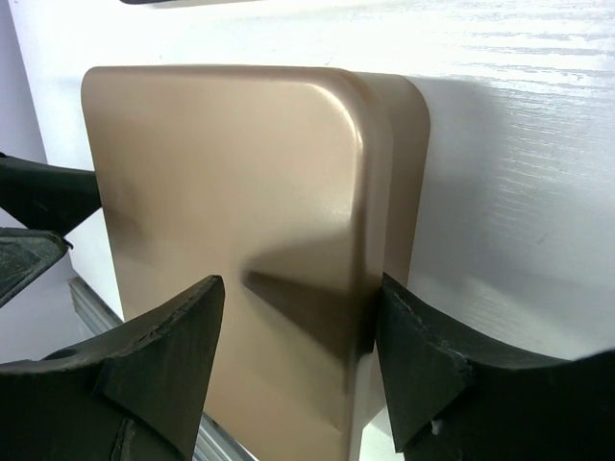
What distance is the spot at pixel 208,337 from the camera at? About 12.7 centimetres
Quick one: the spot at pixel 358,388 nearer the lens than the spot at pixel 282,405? Yes
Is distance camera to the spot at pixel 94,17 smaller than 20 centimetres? No
